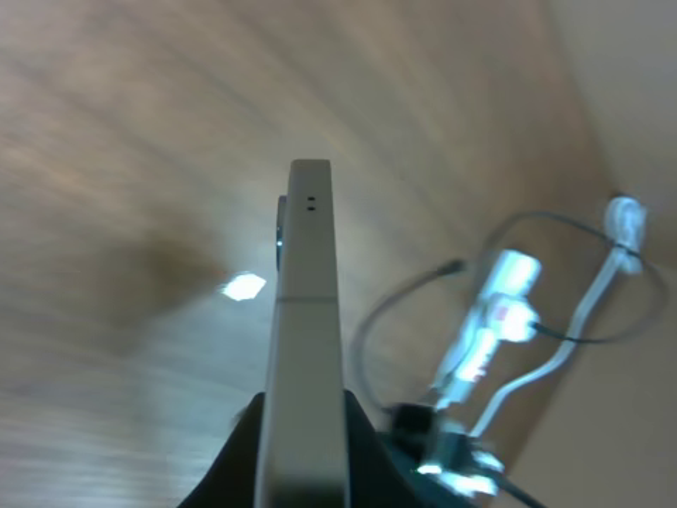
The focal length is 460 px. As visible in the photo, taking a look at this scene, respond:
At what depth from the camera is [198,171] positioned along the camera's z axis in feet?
0.975

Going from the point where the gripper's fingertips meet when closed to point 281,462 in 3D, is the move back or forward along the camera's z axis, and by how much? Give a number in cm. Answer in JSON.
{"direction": "back", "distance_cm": 3.4}

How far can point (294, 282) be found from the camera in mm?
88

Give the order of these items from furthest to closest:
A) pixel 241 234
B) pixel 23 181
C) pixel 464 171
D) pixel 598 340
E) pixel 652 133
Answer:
pixel 598 340, pixel 652 133, pixel 464 171, pixel 241 234, pixel 23 181

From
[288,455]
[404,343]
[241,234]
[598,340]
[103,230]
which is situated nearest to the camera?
[288,455]

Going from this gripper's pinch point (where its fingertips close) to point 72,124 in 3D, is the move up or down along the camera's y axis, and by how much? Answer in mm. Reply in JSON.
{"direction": "up", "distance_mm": 106}

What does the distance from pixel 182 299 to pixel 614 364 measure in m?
0.834

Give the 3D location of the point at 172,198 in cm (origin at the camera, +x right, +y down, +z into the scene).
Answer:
(-10.9, -3.6, 29.2)

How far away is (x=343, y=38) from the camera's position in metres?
0.335

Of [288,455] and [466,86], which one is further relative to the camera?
[466,86]

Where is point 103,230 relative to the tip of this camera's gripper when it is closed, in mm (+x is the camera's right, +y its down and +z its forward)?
(-136, -48, 175)

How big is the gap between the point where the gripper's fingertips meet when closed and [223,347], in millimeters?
279

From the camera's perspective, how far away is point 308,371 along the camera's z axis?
73 mm

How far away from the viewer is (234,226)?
12.95 inches

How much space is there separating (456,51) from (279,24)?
185 mm

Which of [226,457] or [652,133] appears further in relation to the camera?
[652,133]

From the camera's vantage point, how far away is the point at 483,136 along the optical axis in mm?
480

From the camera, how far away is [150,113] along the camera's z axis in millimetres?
267

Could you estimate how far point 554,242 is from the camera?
0.667 m

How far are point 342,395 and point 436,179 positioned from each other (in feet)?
1.336

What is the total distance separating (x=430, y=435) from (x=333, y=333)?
240 millimetres

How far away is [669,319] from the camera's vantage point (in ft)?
2.762

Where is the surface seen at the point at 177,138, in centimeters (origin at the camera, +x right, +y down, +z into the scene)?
(-10.2, -7.3, 28.1)

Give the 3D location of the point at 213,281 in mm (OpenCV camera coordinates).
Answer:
(-93, 20, 333)

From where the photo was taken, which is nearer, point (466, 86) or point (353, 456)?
point (353, 456)

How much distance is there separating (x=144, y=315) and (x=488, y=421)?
60.5cm

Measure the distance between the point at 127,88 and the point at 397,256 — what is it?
0.287 m
